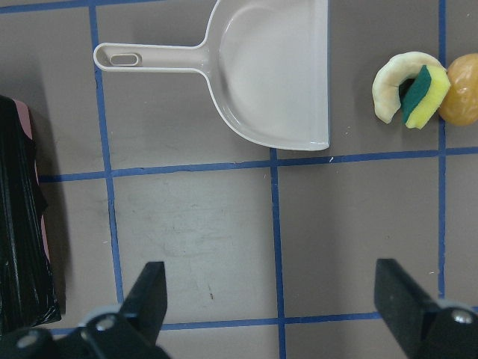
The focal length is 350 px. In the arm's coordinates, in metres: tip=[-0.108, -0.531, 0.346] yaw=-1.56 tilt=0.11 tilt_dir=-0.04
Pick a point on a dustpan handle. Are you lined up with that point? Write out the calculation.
Dustpan handle: at (125, 57)
Where the gripper would land: (257, 183)
Gap right in the picture ≈ -0.154 m
Gap up in the picture ≈ 0.159 m
Picture right, in the arm's axes = (cos(yaw), sin(yaw)) = (cos(-1.56), sin(-1.56)) = (0.011, -1.000)
Picture up, in the arm's axes = (-sin(yaw), cos(yaw)) = (1.000, 0.011)
Move = gap right · picture right + gap up · picture up = -0.154 · (0.011, -1.000) + 0.159 · (1.000, 0.011) = (0.157, 0.156) m
New position = tip + move = (-0.108, -0.531) + (0.157, 0.156) = (0.049, -0.375) m
Distance to move = √(0.157² + 0.156²) = 0.221 m
Lined up (within 0.02 m)? 0.221 ≥ 0.02, so no
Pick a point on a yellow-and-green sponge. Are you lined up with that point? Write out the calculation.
Yellow-and-green sponge: at (422, 100)
Where the gripper would land: (257, 183)
Gap right in the picture ≈ 0.204 m
Gap up in the picture ≈ 0.106 m
Picture right, in the arm's axes = (cos(yaw), sin(yaw)) = (cos(-1.56), sin(-1.56)) = (0.011, -1.000)
Picture up, in the arm's axes = (-sin(yaw), cos(yaw)) = (1.000, 0.011)
Move = gap right · picture right + gap up · picture up = 0.204 · (0.011, -1.000) + 0.106 · (1.000, 0.011) = (0.108, -0.203) m
New position = tip + move = (-0.108, -0.531) + (0.108, -0.203) = (0.000, -0.734) m
Distance to move = √(0.108² + (-0.203)²) = 0.230 m
Lined up (within 0.02 m)? 0.230 ≥ 0.02, so no
